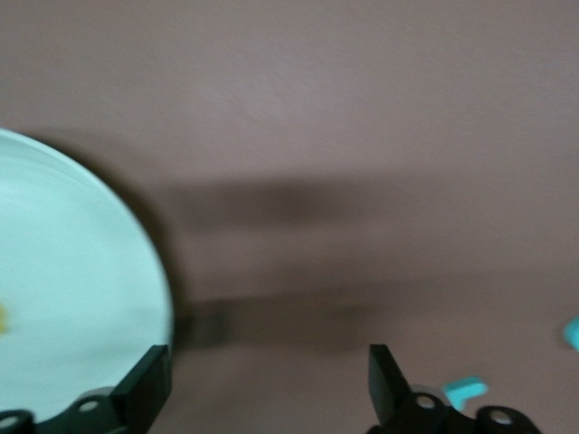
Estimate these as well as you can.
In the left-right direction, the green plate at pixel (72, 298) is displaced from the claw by 12.3 cm to the left.
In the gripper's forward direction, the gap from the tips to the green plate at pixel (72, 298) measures 4.7 cm.
